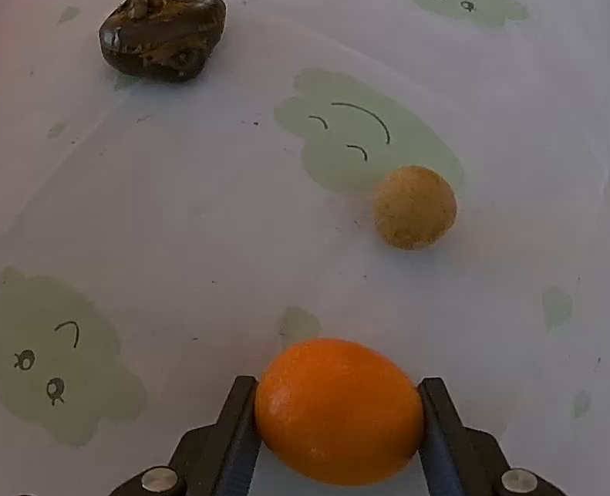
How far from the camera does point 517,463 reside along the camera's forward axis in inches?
4.39

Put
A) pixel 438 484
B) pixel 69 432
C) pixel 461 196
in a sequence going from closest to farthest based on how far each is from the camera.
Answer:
pixel 438 484, pixel 69 432, pixel 461 196

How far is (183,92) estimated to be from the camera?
16.4 cm

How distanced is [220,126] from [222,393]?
88 mm

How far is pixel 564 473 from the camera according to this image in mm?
109

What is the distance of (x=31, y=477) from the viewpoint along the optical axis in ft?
0.369

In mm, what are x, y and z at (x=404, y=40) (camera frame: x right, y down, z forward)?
(38, -82, 172)

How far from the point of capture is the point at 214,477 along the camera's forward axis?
0.258 feet

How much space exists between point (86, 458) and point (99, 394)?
0.063ft

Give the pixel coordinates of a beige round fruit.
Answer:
(416, 208)

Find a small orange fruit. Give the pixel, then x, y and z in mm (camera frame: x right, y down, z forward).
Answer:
[341, 409], at (7, 34, 97)

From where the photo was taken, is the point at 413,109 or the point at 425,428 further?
the point at 413,109

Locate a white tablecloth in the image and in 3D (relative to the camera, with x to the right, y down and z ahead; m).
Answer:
[580,73], at (0.114, -0.075, 0.166)

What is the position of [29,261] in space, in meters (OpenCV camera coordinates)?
(-0.092, 0.004, 0.139)

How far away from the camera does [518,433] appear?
115 mm

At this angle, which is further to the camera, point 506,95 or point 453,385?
point 506,95

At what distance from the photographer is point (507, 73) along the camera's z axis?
16.5 centimetres

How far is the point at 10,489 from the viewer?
0.362ft

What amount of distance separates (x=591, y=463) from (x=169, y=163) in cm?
16.2

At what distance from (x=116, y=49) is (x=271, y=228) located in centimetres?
8.8
